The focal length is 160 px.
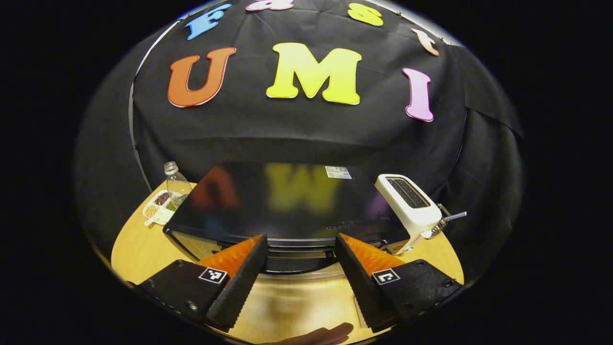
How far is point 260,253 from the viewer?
112mm

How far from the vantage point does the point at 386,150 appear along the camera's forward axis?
55.1 cm

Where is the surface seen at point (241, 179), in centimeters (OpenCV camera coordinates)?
(-9.9, 0.7, 22.5)

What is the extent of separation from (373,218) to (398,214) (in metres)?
0.12

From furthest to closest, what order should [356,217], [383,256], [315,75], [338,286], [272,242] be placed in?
[315,75]
[338,286]
[356,217]
[272,242]
[383,256]

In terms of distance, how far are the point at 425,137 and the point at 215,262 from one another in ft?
2.63

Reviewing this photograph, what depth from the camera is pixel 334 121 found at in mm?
490

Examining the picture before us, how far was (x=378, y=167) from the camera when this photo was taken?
59.3 cm

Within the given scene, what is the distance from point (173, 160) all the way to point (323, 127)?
0.68 m

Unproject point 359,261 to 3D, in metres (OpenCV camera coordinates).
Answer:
(0.039, 0.069, 0.087)

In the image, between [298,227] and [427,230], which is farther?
[427,230]

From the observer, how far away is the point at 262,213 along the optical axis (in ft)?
0.55

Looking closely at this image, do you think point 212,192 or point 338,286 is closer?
point 212,192

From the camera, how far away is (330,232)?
15.2cm

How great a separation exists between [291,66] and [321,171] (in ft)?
1.40

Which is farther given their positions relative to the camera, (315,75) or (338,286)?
(315,75)

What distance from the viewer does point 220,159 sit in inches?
21.02

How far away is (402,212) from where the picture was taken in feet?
0.79

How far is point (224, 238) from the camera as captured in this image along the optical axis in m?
0.13

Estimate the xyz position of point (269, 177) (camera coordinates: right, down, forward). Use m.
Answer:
(-0.055, 0.003, 0.240)

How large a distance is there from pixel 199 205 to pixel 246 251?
0.11 metres

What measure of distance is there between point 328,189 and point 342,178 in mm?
48

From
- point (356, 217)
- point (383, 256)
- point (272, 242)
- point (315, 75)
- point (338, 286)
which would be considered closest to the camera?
point (383, 256)
